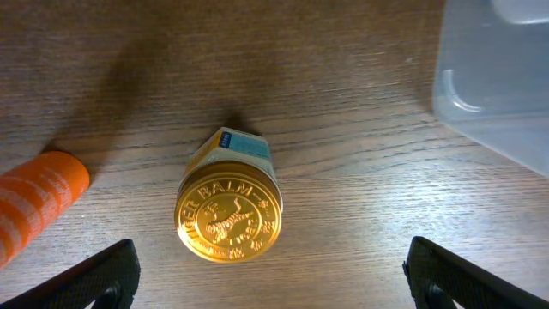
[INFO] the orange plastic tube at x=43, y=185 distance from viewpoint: 11.6 cm.
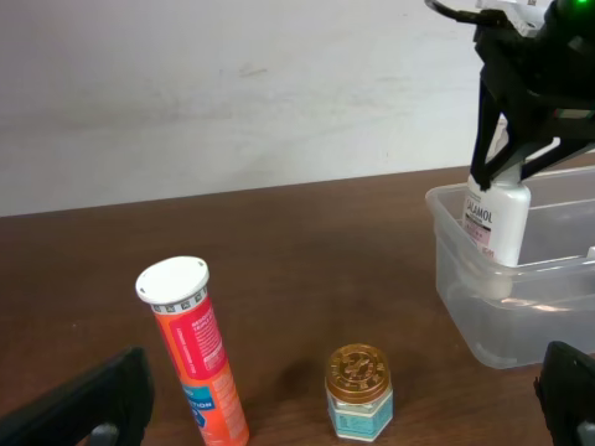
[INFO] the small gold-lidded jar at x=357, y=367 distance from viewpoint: 24.6 cm.
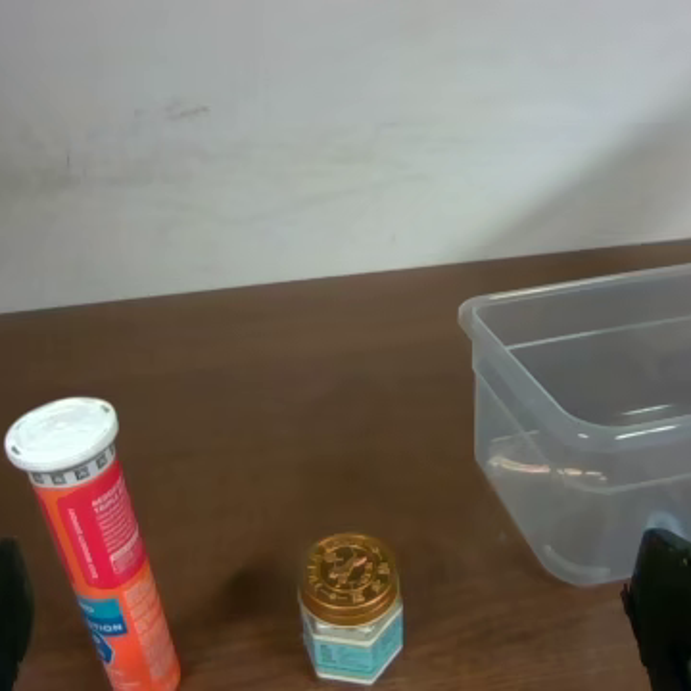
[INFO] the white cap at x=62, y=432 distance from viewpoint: 19.7 cm.
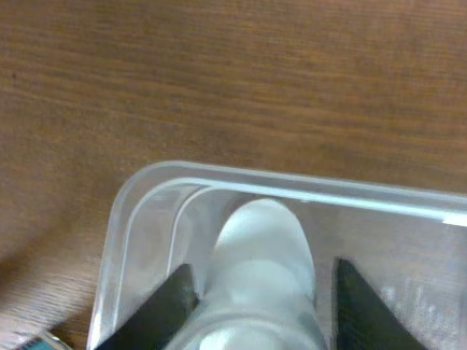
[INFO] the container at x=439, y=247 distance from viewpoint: 18.0 cm.
